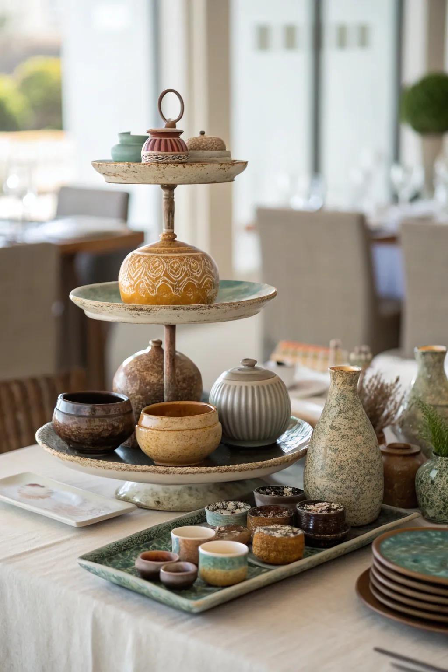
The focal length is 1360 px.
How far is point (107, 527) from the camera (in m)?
1.730
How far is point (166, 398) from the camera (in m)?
1.848
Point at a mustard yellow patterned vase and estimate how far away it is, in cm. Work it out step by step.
Pixel: (168, 274)
Edges: (118, 275), (218, 274)
Span in pixels = √((218 - 118)² + (275 - 274)²) = 100 px
Physical span ≈ 13.1 cm
Depth = focal length × physical span / span in pixels = 1360 × 13.1 / 100 = 178.2 cm
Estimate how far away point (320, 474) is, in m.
1.681
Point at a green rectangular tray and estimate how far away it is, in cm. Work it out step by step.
Pixel: (209, 595)
Edges: (89, 571), (416, 515)
Span in pixels = √((416 - 89)² + (571 - 515)²) = 332 px
Physical span ≈ 38.6 cm
Depth = focal length × physical span / span in pixels = 1360 × 38.6 / 332 = 158.1 cm
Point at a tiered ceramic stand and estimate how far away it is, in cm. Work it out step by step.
Pixel: (225, 308)
Edges: (163, 163), (190, 507)
Span in pixels = √((190 - 163)² + (507 - 163)²) = 345 px
Physical span ≈ 44.9 cm
Depth = focal length × physical span / span in pixels = 1360 × 44.9 / 345 = 177.0 cm
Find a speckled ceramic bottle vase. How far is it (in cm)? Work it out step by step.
Pixel: (345, 452)
Edges: (337, 366), (352, 525)
Span in pixels = √((352 - 337)² + (525 - 366)²) = 160 px
Physical span ≈ 19.7 cm
Depth = focal length × physical span / span in pixels = 1360 × 19.7 / 160 = 167.4 cm
